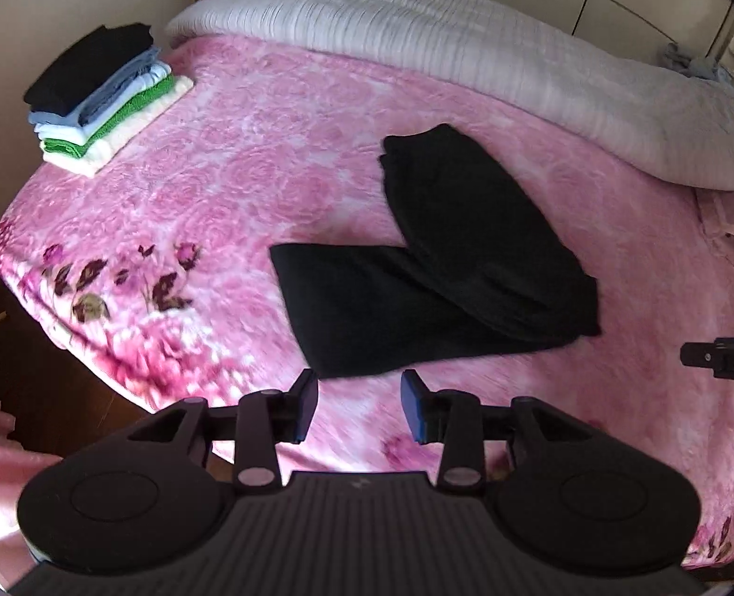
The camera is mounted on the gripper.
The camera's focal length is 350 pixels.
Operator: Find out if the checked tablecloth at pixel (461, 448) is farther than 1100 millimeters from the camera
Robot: I don't see a checked tablecloth.
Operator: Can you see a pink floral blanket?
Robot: yes
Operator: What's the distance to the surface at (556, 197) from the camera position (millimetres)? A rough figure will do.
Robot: Depth: 568 millimeters.
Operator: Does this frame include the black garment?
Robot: yes
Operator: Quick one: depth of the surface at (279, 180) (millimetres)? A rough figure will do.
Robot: That's 522 millimeters.
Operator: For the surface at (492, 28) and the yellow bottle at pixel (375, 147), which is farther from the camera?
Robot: I don't see the yellow bottle anywhere in the frame.
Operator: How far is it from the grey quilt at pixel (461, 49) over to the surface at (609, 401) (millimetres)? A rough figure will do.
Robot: Somewhere around 743 millimeters.
